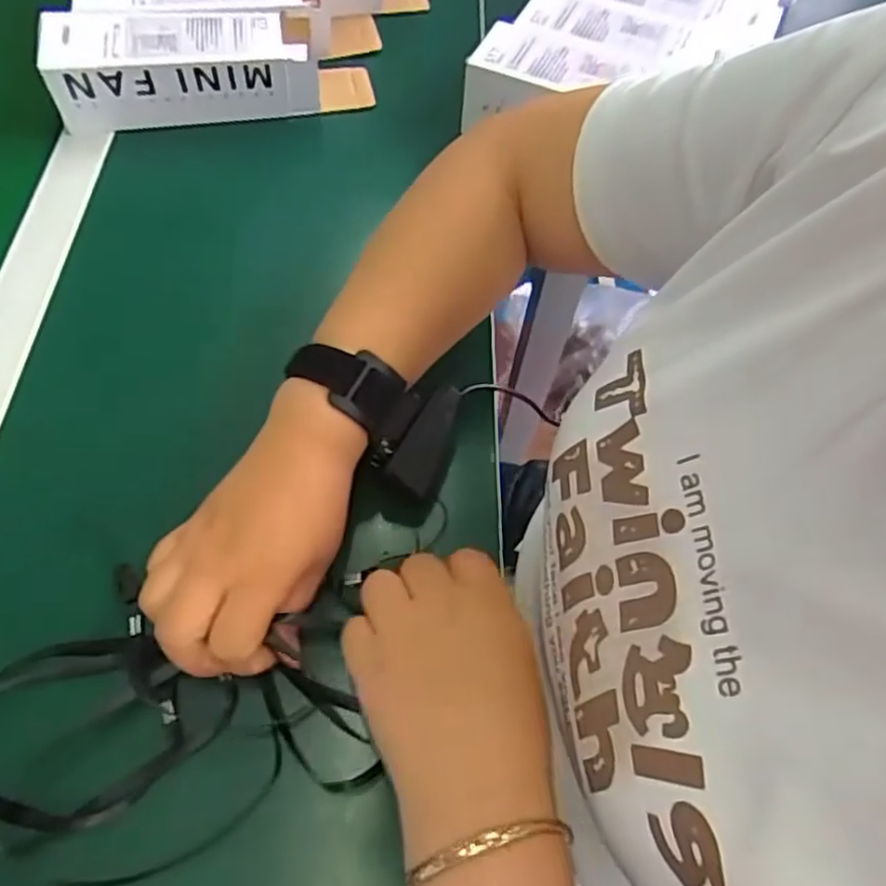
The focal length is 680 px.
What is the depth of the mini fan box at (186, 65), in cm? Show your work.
Opposite edges: (39, 74), (367, 74)
Physical span ≈ 26.0 cm
Apparent span = 367 − 39 = 328 px
Distance = focal length × physical span / apparent span = 680 × 26.0 / 328 = 53.9 cm
